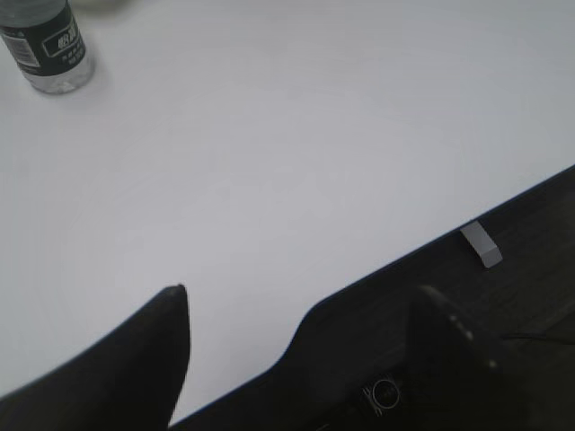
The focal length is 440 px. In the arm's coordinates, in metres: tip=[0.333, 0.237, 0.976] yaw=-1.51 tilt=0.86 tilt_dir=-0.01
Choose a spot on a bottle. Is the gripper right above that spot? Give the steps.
Bottle: at (40, 35)
Spot straight below the gripper: (264, 389)
Offset right in the image ≈ -0.184 m
Offset up in the image ≈ 0.244 m
Image right, in the arm's axes = (cos(yaw), sin(yaw)) = (cos(-1.51), sin(-1.51)) = (0.061, -0.998)
Image up, in the arm's axes = (-sin(yaw), cos(yaw)) = (0.998, 0.061)
Move = offset right × image right + offset up × image up = -0.184 × (0.061, -0.998) + 0.244 × (0.998, 0.061) = (0.232, 0.199) m
New position = tip + move = (0.333, 0.237) + (0.232, 0.199) = (0.565, 0.436) m
Length of the move = √(0.232² + 0.199²) = 0.306 m
Lined up (within 0.02 m)? 0.306 ≥ 0.02, so no
